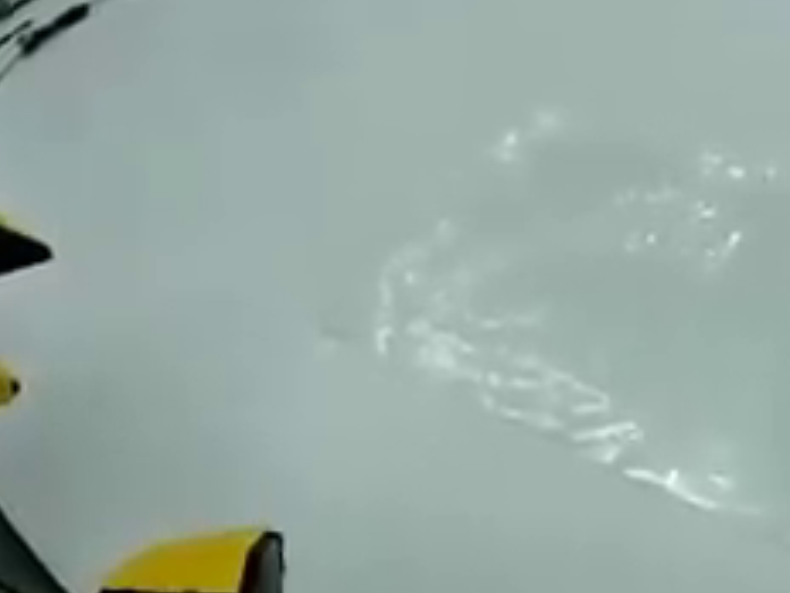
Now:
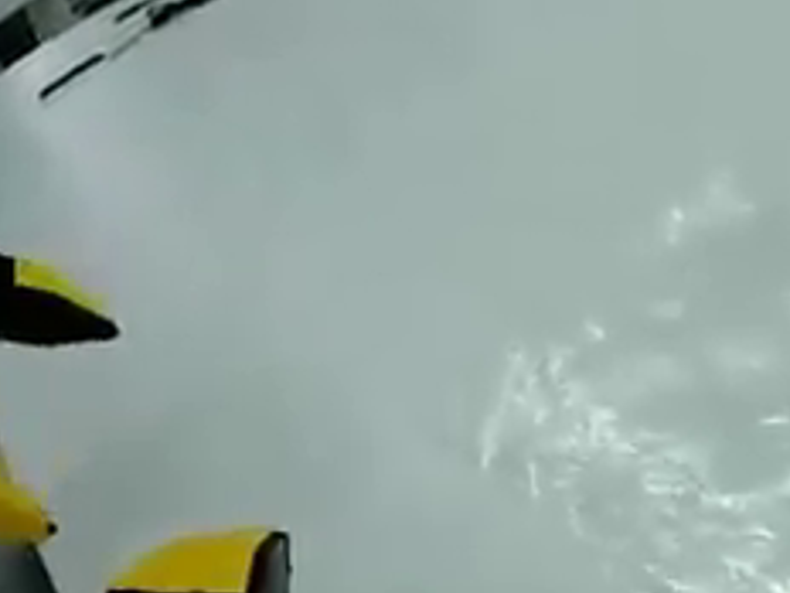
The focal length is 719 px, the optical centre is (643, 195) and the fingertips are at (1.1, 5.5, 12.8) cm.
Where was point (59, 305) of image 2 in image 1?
[2, 235]
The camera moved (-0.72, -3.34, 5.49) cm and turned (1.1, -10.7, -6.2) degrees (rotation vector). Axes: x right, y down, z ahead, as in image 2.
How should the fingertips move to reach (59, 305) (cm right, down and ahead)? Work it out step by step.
In image 1: (2, 235)
Lens distortion: too large to triangulate
Depth ≈ 19.9 cm
Right of the camera ≈ -21.6 cm
Down from the camera ≈ 4.1 cm
Offset = (right, down, depth) - fingertips = (-21.6, 4.1, 19.9) - (1.1, 5.5, 12.8) = (-22.7, -1.4, 7.1) cm
Would the fingertips close on that exact spot? no
